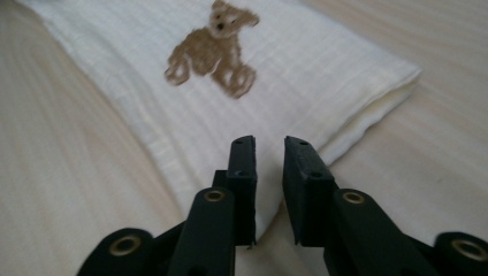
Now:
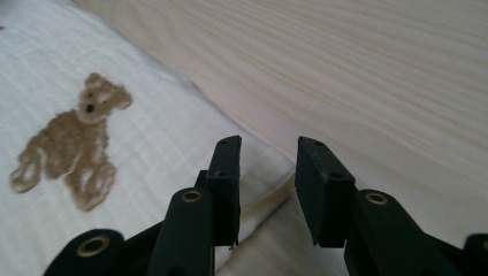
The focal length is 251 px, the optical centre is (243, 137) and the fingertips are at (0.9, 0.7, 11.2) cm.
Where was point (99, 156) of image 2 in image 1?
[235, 62]
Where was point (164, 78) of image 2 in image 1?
[289, 1]
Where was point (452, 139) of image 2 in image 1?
out of view
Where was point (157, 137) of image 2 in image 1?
[288, 46]
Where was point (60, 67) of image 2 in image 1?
out of view
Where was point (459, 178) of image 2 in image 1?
out of view
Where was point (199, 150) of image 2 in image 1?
[330, 54]
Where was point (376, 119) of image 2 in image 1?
out of view
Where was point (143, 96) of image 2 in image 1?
[270, 15]
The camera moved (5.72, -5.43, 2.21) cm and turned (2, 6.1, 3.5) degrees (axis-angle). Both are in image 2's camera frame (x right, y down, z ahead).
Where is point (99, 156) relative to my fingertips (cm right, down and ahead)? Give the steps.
Same point in image 1: (235, 62)
Lens distortion: small
Corrected for the turn = (235, 62) rotated by (-2, -6.1, -3.5) degrees = (204, 72)
Shift in x = 204 - 99 = 105 px
Pixels from centre = 204 - 243 = -39 px
Depth = (focal length · move right - pixels from centre · move ahead) / shift = (251 · 5.72 - (-39) · 2.21) / 105 = (1435.72 - (-86.19)) / 105 = 1521.91 / 105 = 14.5 cm
Right of the camera = (x - centre x) · depth / focal length = (99 - 243) · 14.5 / 251 = -8.3 cm
Down from the camera = (y - centre y) · depth / focal length = (156 - 137) · 14.5 / 251 = 1.1 cm
From the fingertips = (right, down, depth) - fingertips = (-8.3, 1.1, 14.5) - (0.9, 0.7, 11.2) = (-9.2, 0.4, 3.3) cm
If I closed now, would that point be between the fingertips? no
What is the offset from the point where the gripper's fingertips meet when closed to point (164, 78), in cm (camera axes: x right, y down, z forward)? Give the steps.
Same point in image 1: (289, 1)
Lens distortion: small
Corrected for the turn = (289, 1) rotated by (-2, -6.1, -3.5) degrees = (253, 12)
Shift in x = 253 - 164 = 89 px
Pixels from centre = 253 - 243 = 10 px
Depth = (focal length · move right - pixels from centre · move ahead) / shift = (251 · 5.72 - 10 · 2.21) / 89 = (1435.72 - 22.1) / 89 = 1413.62 / 89 = 15.9 cm
Right of the camera = (x - centre x) · depth / focal length = (164 - 243) · 15.9 / 251 = -5.0 cm
Down from the camera = (y - centre y) · depth / focal length = (78 - 137) · 15.9 / 251 = -3.7 cm
From the fingertips = (right, down, depth) - fingertips = (-5.0, -3.7, 15.9) - (0.9, 0.7, 11.2) = (-5.9, -4.4, 4.7) cm
If I closed now, would that point be between the fingertips? no
